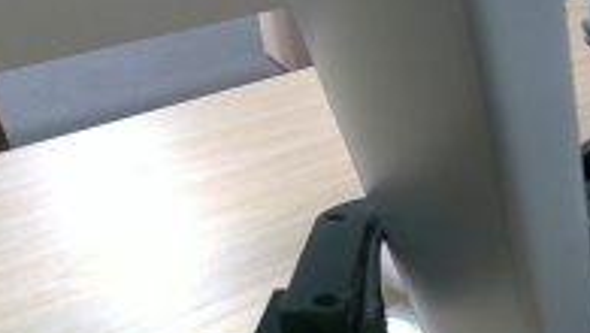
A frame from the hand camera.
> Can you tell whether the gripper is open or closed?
Can't tell from this view
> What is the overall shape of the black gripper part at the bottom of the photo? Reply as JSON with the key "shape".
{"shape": "elongated with a rounded end"}
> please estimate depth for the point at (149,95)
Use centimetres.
Around 221.4 centimeters
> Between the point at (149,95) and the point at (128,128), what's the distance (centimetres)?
Around 176.2 centimeters
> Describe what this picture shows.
A black robot gripper part is seen next to a large grey panel-like object, above a pale wood-grain surface with a bright patch of glare.
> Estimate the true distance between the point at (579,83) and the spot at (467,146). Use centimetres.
Around 45.2 centimeters
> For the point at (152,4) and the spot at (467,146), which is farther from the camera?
The point at (152,4)
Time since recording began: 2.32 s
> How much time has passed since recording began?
2.32 s
